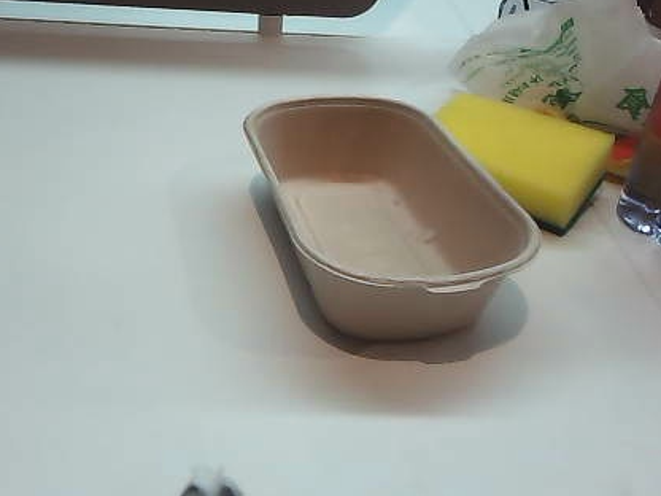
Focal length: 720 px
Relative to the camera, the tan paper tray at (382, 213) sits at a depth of 42.7 centimetres.
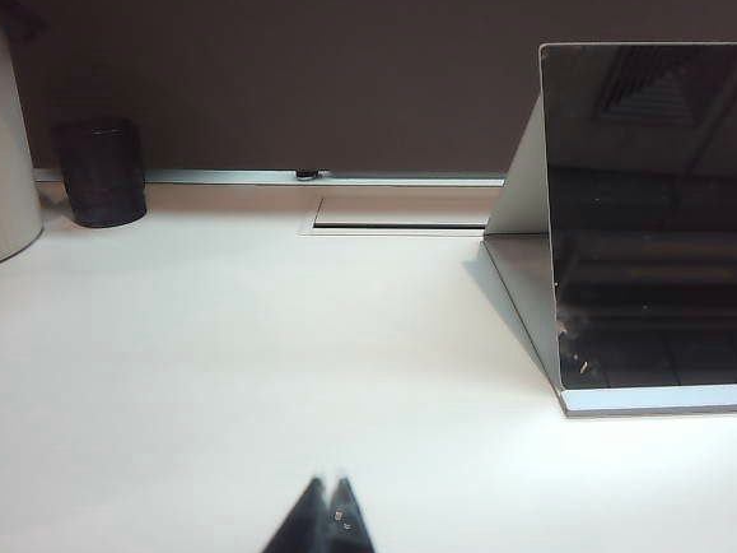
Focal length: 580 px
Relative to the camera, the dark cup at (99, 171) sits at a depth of 58.2 centimetres.
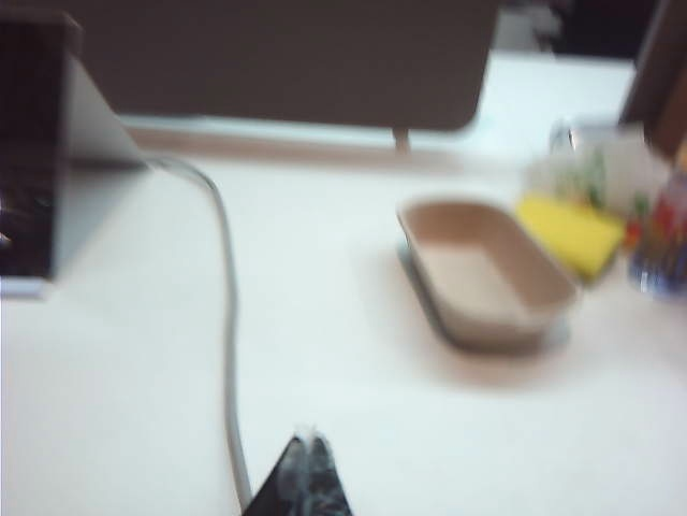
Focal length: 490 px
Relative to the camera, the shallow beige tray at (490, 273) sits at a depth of 46.1 centimetres.
